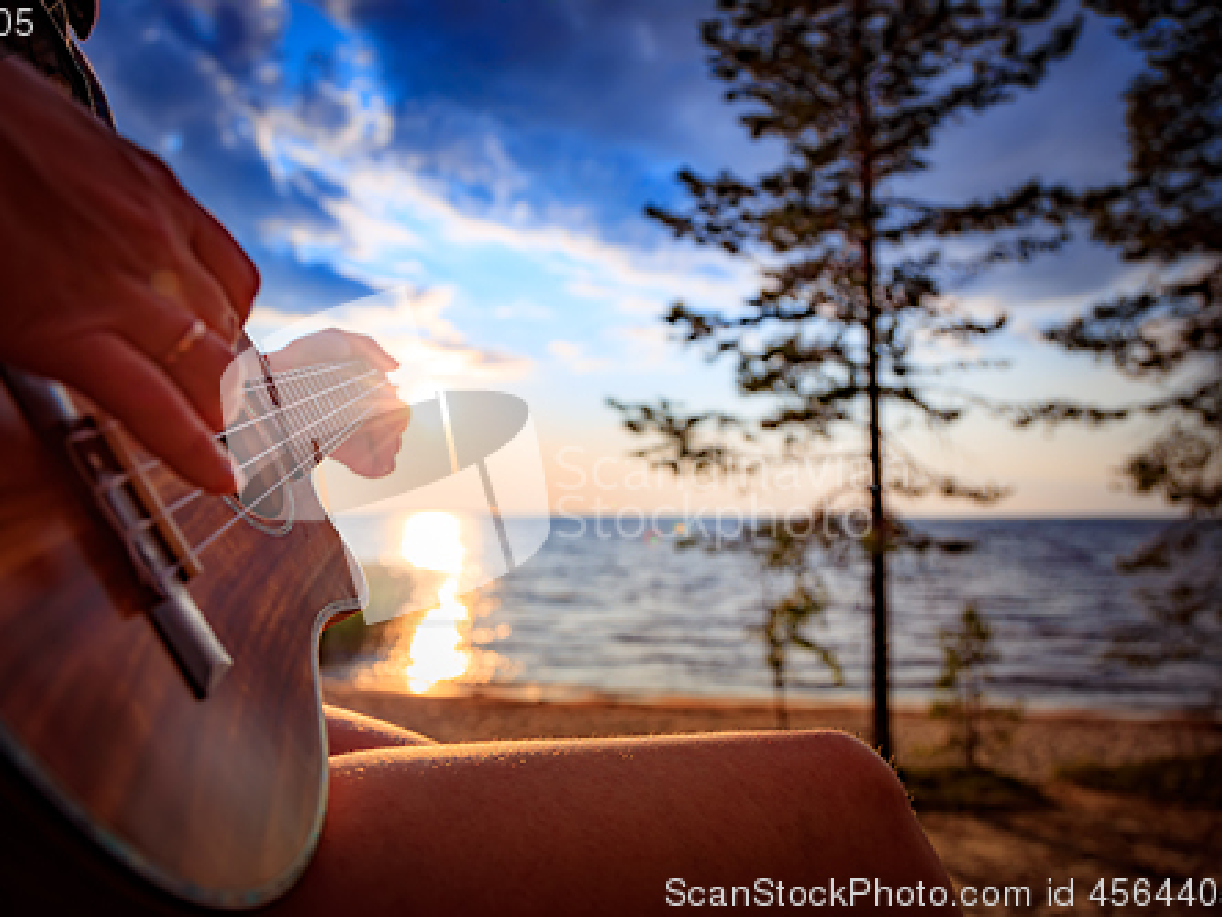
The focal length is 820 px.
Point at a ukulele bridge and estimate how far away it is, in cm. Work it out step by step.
Location: (149, 546)
Edge pixels: (86, 417), (216, 684)
Apparent size = √((216 - 86)² + (684 - 417)²) = 297 px
Real size ≈ 8.5 cm
Depth = focal length · real size / apparent size = 820 · 8.5 / 297 = 23.5 cm
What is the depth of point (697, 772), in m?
0.252
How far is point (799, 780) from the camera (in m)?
0.250
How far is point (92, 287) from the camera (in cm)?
19.2
